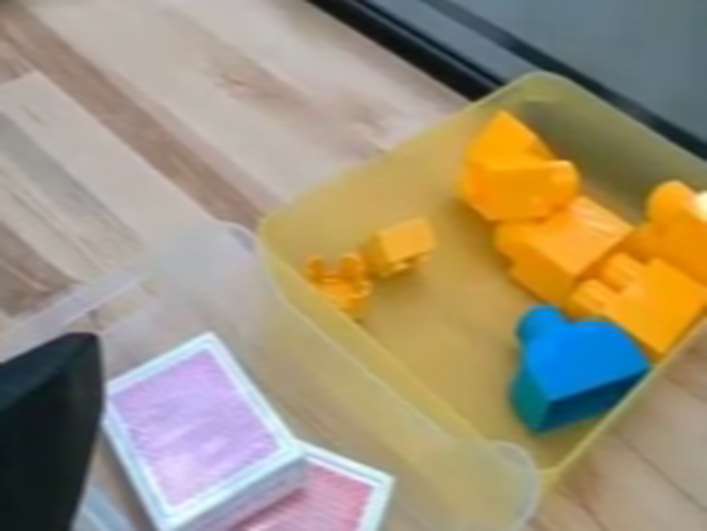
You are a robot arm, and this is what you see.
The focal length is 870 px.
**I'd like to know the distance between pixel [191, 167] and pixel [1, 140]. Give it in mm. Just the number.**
123

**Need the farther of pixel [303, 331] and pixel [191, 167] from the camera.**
pixel [191, 167]

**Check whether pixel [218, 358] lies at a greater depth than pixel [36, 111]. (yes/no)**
No

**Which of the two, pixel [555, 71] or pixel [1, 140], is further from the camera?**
pixel [555, 71]

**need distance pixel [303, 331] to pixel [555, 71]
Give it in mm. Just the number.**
2043

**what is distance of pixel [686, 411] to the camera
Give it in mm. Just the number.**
473

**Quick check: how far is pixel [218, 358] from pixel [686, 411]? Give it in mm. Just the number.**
252

